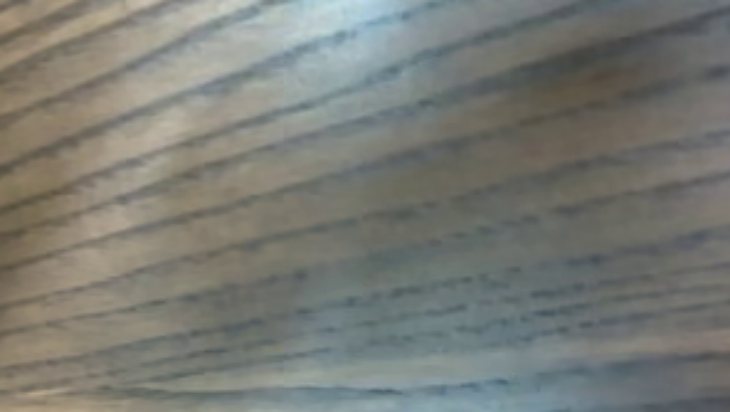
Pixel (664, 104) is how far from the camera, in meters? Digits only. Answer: 0.153
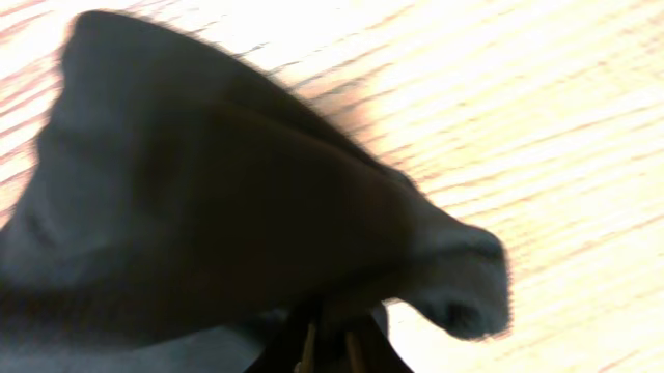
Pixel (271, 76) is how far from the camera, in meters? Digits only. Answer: 0.145
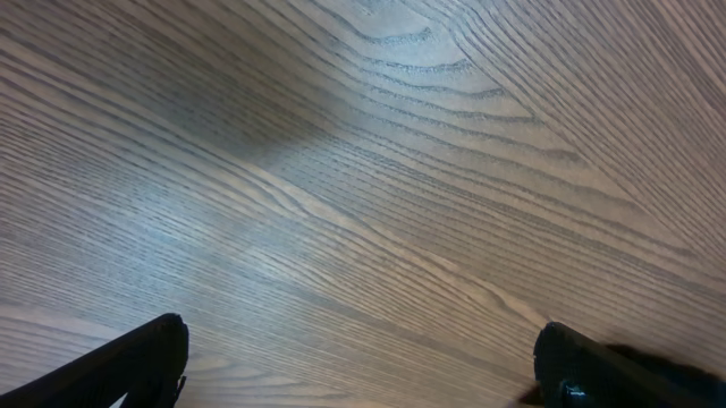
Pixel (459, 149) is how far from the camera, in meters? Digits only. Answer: 0.245
